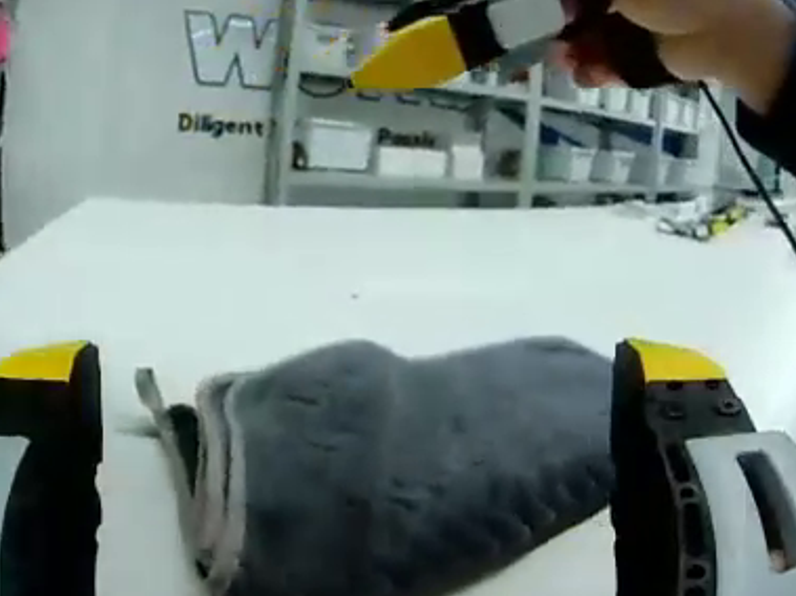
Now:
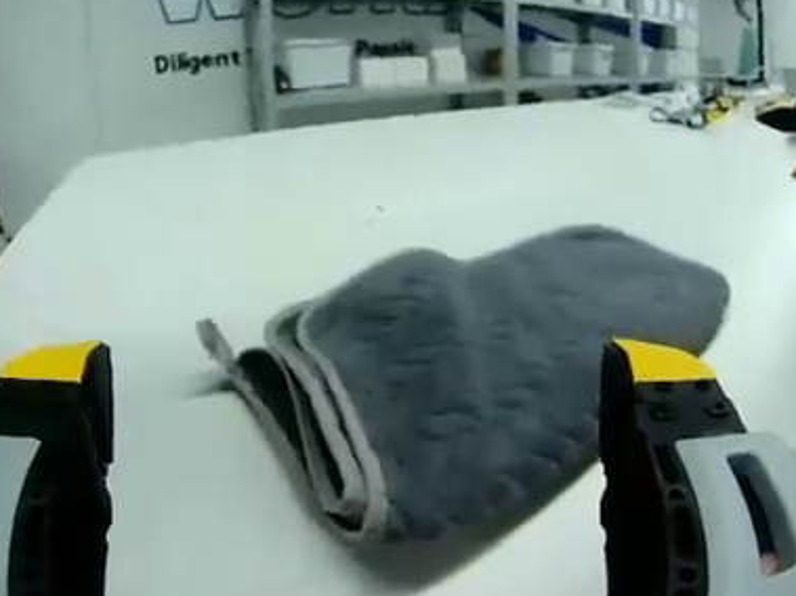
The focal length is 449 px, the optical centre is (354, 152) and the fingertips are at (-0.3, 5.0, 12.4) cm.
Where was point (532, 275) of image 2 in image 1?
[476, 380]
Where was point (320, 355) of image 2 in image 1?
[235, 424]
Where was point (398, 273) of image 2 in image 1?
[336, 361]
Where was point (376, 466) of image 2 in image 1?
[240, 529]
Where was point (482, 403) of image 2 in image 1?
[375, 496]
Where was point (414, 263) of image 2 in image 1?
[356, 354]
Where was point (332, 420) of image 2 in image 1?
[219, 482]
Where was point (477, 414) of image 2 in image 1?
[368, 505]
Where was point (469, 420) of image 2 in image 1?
[356, 510]
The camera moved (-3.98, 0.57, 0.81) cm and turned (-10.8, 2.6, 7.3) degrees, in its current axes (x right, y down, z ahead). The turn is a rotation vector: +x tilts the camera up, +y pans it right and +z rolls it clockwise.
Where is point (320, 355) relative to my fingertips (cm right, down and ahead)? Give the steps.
In image 1: (235, 424)
Lens distortion: too large to triangulate
Depth by eye ≈ 22.7 cm
Right of the camera ≈ -1.9 cm
Down from the camera ≈ 11.1 cm
Offset = (right, down, depth) - fingertips = (-1.9, 11.1, 22.7) - (-0.3, 5.0, 12.4) = (-1.6, 6.1, 10.3) cm
Between the fingers? no
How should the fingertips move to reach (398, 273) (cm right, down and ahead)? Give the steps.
In image 1: (336, 361)
Lens distortion: significant, but it mostly cancels in the depth
Without the rotation = (336, 361) rotated by (10.8, -2.6, -7.3) degrees = (337, 267)
Disparity in x = 337 - 398 = -61 px
Pixels from centre = 337 - 354 = -17 px
Depth = (focal length * move right - pixels from centre * move ahead) / disparity = (449 * (-3.98) - (-17) * 0.81) / (-61) = (-1787.02 - (-13.77)) / (-61) = -1773.25 / (-61) = 29.1 cm
Right of the camera ≈ 2.9 cm
Down from the camera ≈ 8.1 cm
Offset = (right, down, depth) - fingertips = (2.9, 8.1, 29.1) - (-0.3, 5.0, 12.4) = (3.2, 3.1, 16.7) cm
Between the fingers? no
